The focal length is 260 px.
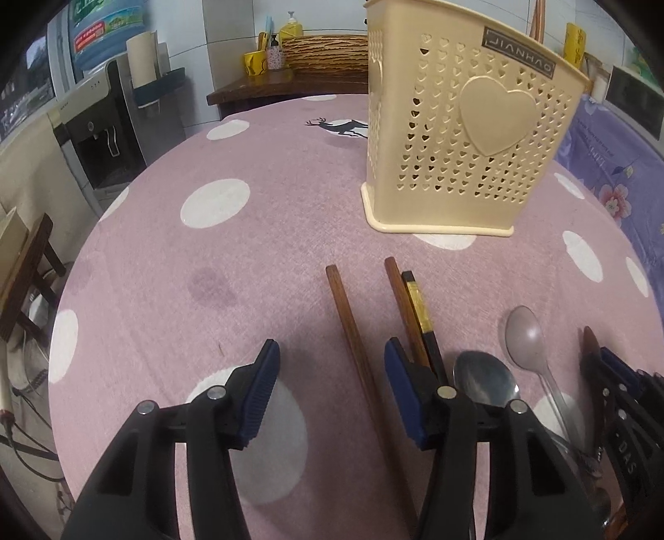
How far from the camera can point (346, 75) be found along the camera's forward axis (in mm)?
556

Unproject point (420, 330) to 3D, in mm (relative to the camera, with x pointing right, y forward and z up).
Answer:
(47, 129, -27)

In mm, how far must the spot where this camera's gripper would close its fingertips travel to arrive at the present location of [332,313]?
18

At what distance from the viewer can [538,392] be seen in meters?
0.104

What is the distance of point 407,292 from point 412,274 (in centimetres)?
1.3

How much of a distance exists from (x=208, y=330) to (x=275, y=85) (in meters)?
0.711

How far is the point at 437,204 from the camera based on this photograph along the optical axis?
15.9 cm

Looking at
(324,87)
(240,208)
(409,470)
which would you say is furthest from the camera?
(324,87)

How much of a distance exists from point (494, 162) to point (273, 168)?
197 mm

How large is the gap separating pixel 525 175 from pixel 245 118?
0.399 meters

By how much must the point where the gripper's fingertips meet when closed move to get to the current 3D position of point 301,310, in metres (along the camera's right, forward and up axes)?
(-0.018, 0.011, 0.017)

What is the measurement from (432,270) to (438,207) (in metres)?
0.045

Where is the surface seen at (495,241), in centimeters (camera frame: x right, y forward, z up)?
(13.2, 17.5, 3.0)

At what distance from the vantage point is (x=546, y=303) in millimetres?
140

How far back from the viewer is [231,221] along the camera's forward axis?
18.7cm

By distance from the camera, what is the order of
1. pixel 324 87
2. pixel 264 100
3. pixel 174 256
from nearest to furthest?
pixel 174 256 → pixel 324 87 → pixel 264 100

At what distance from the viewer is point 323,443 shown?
3.95 inches

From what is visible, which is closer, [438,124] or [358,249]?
[438,124]

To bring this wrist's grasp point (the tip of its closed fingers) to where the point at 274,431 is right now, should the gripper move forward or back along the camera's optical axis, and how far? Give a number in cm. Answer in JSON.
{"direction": "back", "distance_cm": 2.7}

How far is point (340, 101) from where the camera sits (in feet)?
1.246

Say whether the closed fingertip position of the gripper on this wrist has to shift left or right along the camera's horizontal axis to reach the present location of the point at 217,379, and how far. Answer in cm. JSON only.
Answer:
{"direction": "left", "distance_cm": 6.0}

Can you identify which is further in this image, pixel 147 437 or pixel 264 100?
pixel 264 100

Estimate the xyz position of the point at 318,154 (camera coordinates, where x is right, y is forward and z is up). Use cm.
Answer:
(-1.5, 24.8, 13.2)

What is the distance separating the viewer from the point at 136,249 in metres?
0.173

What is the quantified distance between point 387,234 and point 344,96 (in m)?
0.395

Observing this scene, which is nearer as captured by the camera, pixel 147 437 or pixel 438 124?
pixel 147 437

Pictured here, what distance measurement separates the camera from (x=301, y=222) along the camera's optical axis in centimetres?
18.4
